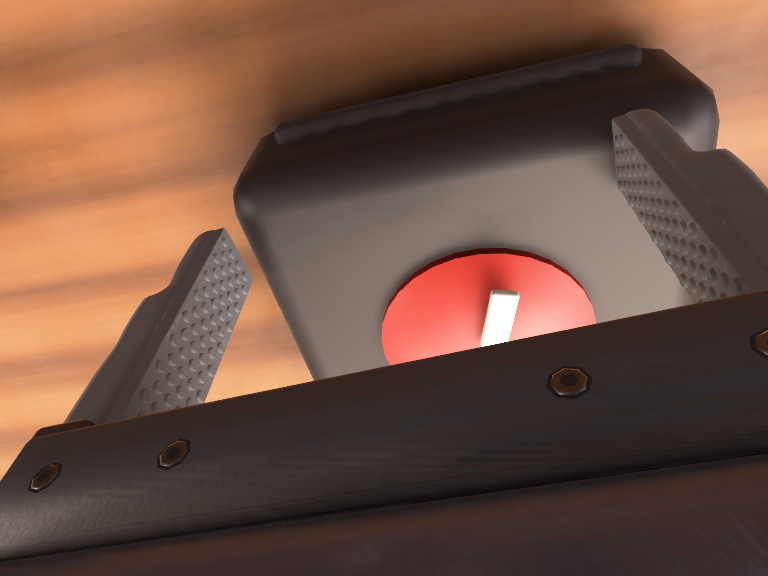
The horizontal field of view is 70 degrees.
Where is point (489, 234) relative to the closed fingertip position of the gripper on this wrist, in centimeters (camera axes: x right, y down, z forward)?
(2.3, 0.7, 0.6)

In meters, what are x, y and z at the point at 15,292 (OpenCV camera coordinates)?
(-0.171, 0.002, 0.253)

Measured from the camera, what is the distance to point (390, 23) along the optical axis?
0.565 ft

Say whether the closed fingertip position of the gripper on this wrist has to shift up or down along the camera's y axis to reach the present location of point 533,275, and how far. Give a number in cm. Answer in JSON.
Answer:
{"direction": "down", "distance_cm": 1.9}

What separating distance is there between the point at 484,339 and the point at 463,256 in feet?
0.086

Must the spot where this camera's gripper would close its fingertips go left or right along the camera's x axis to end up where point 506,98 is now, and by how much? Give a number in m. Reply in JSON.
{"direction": "right", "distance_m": 0.027}

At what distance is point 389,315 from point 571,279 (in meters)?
0.057

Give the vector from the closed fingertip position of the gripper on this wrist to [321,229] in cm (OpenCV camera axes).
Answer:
(-2.7, 0.5, 0.8)

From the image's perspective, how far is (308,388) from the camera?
73 millimetres

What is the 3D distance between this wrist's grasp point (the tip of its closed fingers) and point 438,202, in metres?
0.008

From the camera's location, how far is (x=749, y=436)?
1.93 inches

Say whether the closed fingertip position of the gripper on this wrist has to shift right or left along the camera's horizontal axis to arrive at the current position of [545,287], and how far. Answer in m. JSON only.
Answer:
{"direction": "right", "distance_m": 0.040}

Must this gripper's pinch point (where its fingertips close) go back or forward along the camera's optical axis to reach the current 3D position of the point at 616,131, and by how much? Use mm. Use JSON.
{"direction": "back", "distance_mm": 20}

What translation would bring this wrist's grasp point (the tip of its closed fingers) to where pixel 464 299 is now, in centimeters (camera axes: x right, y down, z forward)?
(1.6, 2.6, 1.0)

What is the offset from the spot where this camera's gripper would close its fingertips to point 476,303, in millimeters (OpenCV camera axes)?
(20, 28, 10)

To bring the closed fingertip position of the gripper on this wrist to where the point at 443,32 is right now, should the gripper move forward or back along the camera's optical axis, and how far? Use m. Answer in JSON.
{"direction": "forward", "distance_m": 0.019}

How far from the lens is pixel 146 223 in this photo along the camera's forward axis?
225 millimetres

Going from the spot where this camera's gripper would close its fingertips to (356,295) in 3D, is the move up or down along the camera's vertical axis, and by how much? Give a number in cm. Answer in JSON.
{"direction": "down", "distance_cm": 2.5}

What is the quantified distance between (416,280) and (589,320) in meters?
0.057

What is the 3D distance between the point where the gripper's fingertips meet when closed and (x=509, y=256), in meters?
0.032
